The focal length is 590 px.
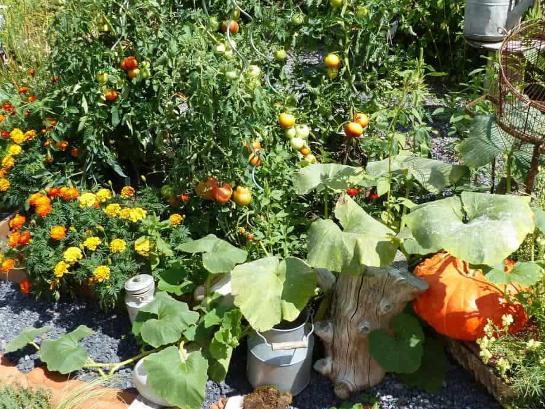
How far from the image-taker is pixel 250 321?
2.29 meters

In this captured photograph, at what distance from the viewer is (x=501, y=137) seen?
289cm

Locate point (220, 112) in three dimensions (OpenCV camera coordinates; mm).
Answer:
(-230, -414, 2649)

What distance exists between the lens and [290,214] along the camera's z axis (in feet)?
9.75

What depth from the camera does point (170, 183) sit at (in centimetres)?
313

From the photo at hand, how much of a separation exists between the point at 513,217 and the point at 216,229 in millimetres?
1470

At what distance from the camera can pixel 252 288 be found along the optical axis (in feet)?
7.69

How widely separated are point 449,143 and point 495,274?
75.4 inches

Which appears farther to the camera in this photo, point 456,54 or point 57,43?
point 456,54

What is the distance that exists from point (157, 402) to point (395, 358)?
965mm

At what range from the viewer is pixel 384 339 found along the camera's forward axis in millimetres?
2378

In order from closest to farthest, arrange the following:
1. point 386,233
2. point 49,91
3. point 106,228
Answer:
point 386,233, point 106,228, point 49,91

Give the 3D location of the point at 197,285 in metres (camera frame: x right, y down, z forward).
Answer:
(-0.35, 0.38, 2.78)

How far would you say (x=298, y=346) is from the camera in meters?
2.40

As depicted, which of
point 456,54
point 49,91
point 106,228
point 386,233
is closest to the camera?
point 386,233

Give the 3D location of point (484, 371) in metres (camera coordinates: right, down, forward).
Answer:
(0.84, 0.67, 2.30)

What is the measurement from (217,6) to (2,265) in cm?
175

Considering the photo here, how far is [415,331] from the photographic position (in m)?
2.37

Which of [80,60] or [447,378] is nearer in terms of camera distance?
[447,378]

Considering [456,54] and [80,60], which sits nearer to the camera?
[80,60]

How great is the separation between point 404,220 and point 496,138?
96 centimetres

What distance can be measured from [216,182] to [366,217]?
78 centimetres

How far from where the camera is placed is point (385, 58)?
331 centimetres
